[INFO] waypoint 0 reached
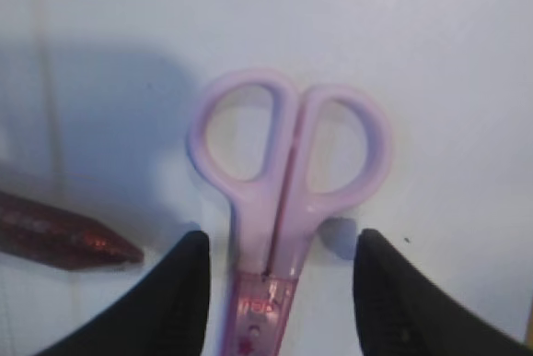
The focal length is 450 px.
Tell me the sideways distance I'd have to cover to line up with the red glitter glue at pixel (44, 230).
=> 5.8 cm left
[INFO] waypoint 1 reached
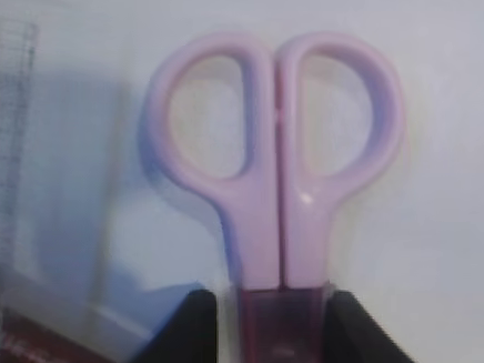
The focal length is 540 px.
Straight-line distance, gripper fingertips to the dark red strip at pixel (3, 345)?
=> 5.3 cm
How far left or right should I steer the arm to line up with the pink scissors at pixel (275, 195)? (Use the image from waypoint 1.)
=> 0.1 cm right
